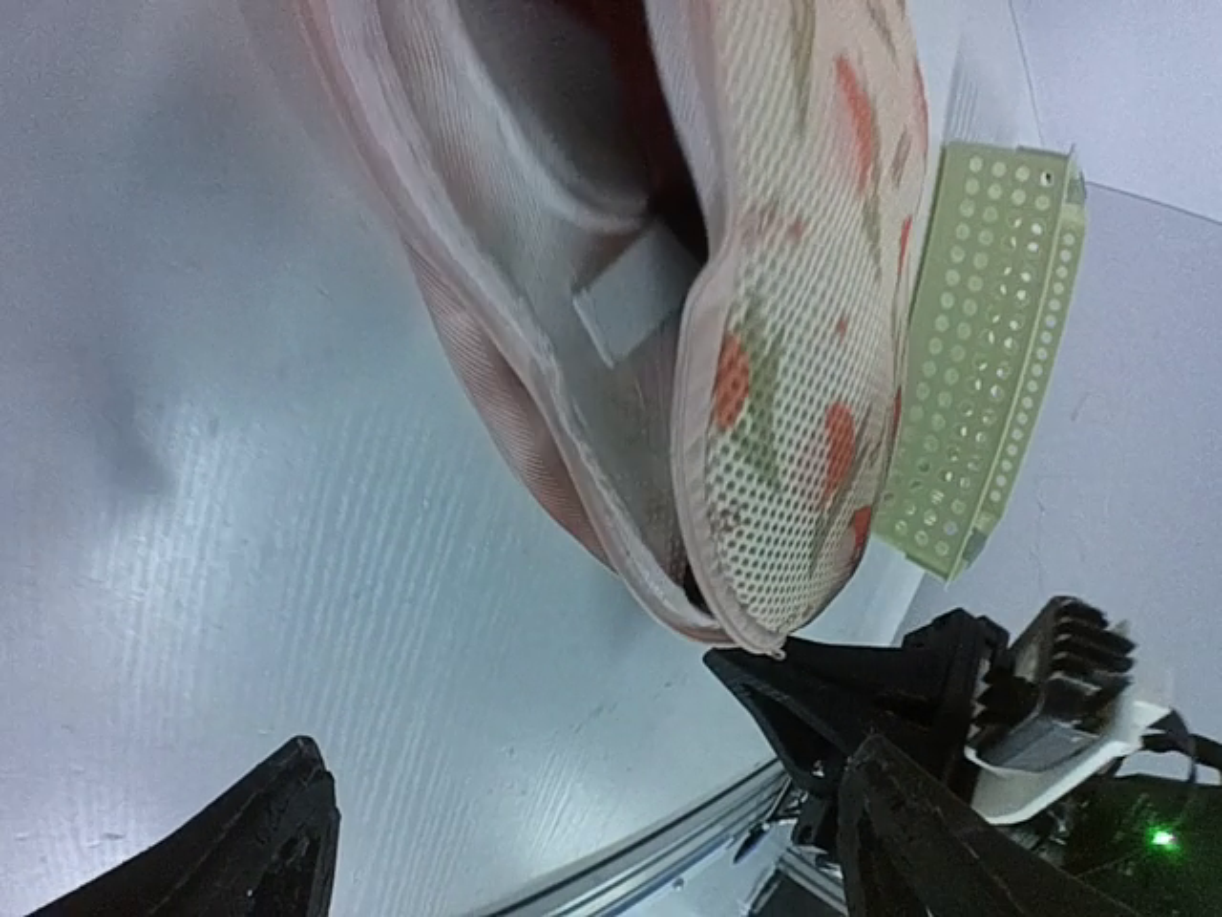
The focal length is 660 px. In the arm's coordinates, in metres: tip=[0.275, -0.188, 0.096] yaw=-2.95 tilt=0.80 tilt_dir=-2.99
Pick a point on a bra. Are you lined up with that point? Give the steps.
Bra: at (621, 29)
Spot straight below the gripper: (321, 542)
Offset right in the image ≈ 0.095 m
Offset up in the image ≈ 0.120 m
Image right, in the arm's axes = (cos(yaw), sin(yaw)) = (cos(-2.95), sin(-2.95)) = (-0.982, -0.190)
Image up, in the arm's axes = (-sin(yaw), cos(yaw)) = (0.190, -0.982)
Move = offset right × image right + offset up × image up = 0.095 × (-0.982, -0.190) + 0.120 × (0.190, -0.982) = (-0.070, -0.136) m
New position = tip + move = (0.275, -0.188) + (-0.070, -0.136) = (0.205, -0.324) m
Distance to move = √((-0.070)² + (-0.136)²) = 0.153 m
Lined up (within 0.02 m)? 0.153 ≥ 0.02, so no
